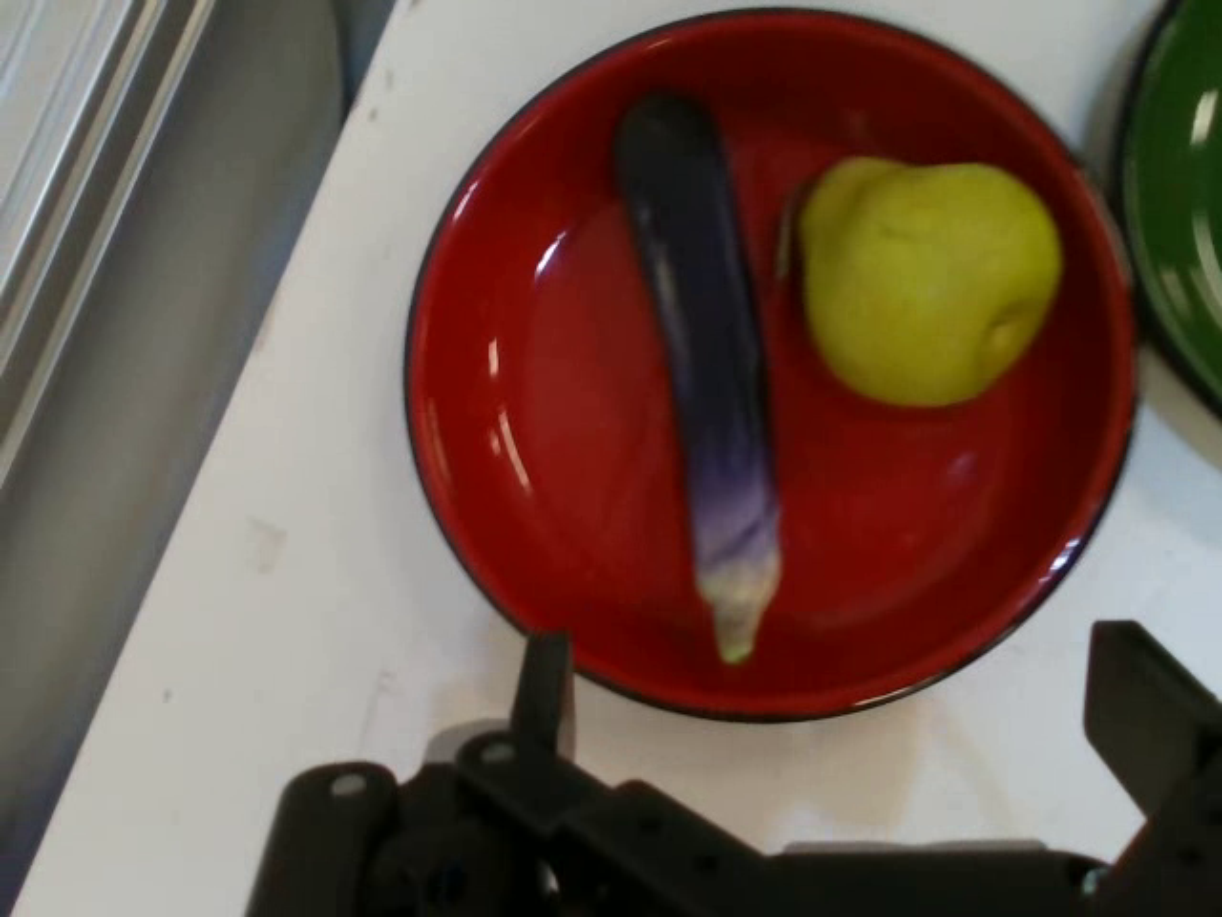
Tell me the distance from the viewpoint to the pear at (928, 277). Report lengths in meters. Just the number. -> 0.339
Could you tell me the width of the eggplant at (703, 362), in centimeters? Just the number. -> 3.1
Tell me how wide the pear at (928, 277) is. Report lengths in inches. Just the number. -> 3.0
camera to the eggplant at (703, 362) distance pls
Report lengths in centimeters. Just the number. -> 38.5
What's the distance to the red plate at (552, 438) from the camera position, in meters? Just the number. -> 0.430
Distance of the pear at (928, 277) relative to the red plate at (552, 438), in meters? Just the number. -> 0.153
